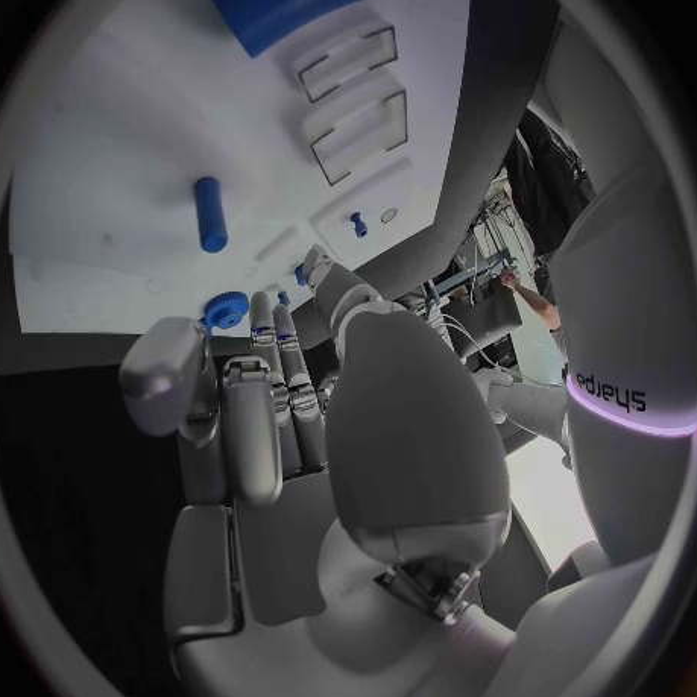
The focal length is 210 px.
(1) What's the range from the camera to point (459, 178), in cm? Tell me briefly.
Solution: Point (459, 178) has a depth from the camera of 22.5 cm.
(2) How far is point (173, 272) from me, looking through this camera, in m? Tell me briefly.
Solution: From the lens, point (173, 272) is about 0.139 m away.
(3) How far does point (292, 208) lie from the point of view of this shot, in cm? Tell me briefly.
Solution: From the viewpoint of this photo, point (292, 208) is 16.3 cm away.
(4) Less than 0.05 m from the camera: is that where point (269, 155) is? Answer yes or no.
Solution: No.
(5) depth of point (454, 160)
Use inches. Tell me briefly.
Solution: Point (454, 160) sits 7.4 in from the camera.
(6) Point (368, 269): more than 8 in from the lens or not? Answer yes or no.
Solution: Yes.
